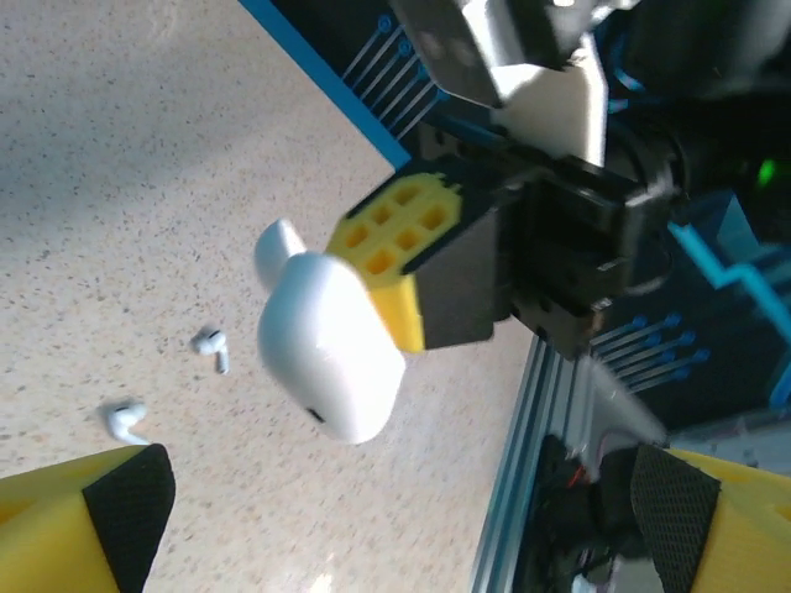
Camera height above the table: 34.1 cm.
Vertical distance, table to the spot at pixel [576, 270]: 27.6 cm.
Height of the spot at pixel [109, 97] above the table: 0.0 cm.
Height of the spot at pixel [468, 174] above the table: 26.5 cm.
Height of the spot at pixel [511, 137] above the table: 27.3 cm.
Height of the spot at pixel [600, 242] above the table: 28.7 cm.
